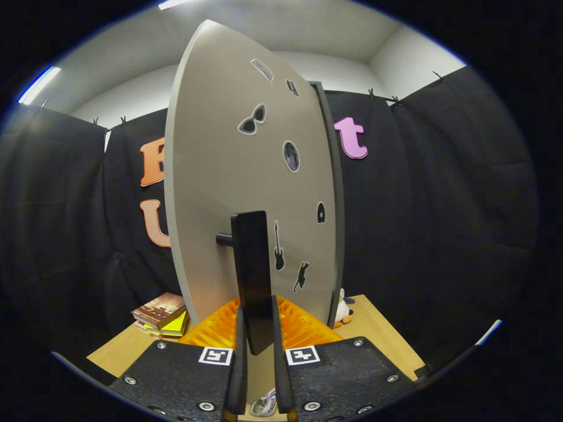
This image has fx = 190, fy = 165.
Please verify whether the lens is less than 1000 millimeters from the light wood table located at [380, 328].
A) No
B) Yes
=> B)
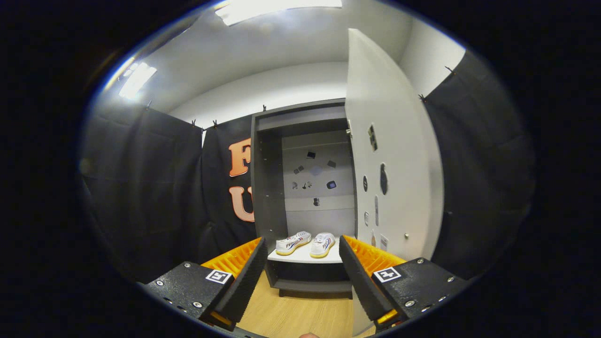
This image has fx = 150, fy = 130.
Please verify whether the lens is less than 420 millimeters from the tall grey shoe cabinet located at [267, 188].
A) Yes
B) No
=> B)
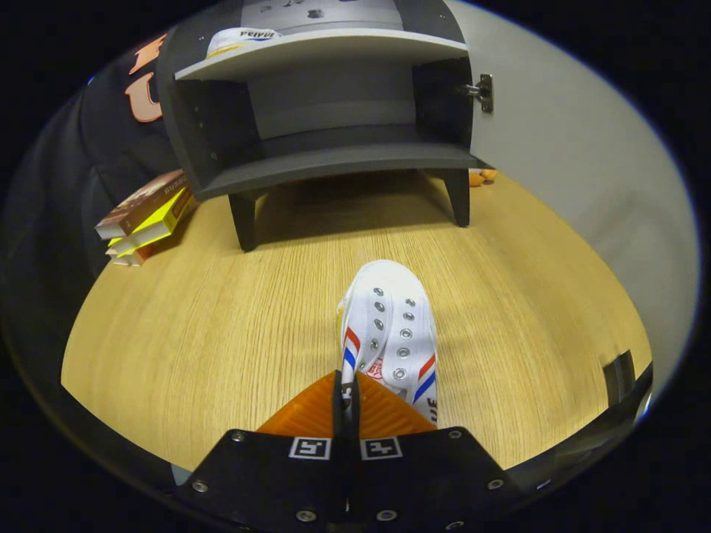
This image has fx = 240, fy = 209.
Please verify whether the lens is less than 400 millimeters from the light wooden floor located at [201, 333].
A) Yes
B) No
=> A)
